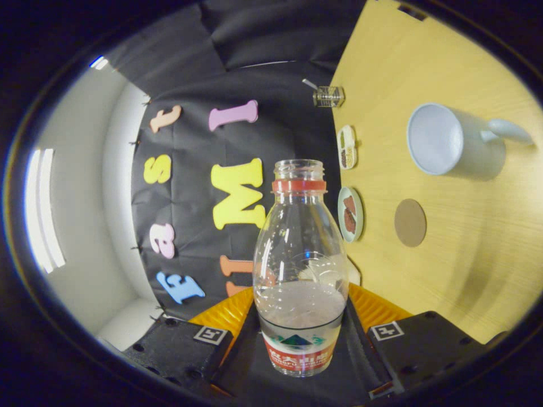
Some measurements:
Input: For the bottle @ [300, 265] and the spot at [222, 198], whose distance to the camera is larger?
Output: spot at [222, 198]
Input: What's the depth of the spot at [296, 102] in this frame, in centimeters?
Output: 84.0
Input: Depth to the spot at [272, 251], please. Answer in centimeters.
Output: 9.4
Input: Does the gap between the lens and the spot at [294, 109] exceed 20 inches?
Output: yes
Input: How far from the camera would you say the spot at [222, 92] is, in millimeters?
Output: 919
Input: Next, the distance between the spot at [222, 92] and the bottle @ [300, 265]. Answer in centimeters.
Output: 121.2
